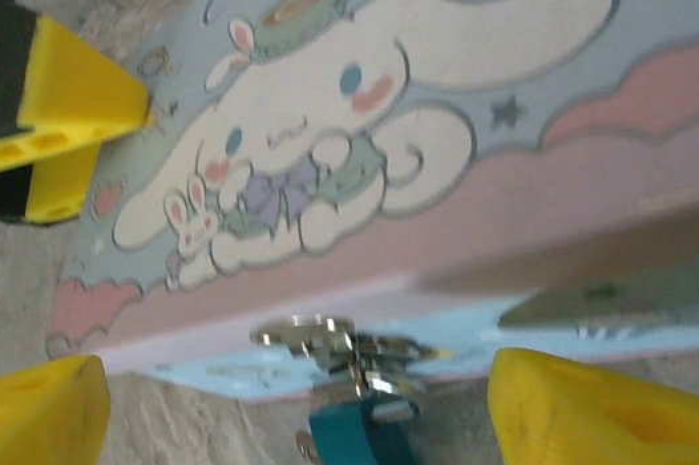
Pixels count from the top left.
Toward which side of the picture must the light-blue cartoon tin box at pixel x=424, y=128 be pushed to come into line with the gripper?
Options: left | right
Answer: left
Relative to the light-blue cartoon tin box at pixel x=424, y=128, how far left/right, up/down and forward/back is the padlock at pixel x=364, y=463, using the camera's directions?
Options: 7 mm left, 70 mm up, 24 mm forward | 7 mm left, 70 mm down, 24 mm forward
Answer: 7 mm left, 70 mm down, 24 mm forward
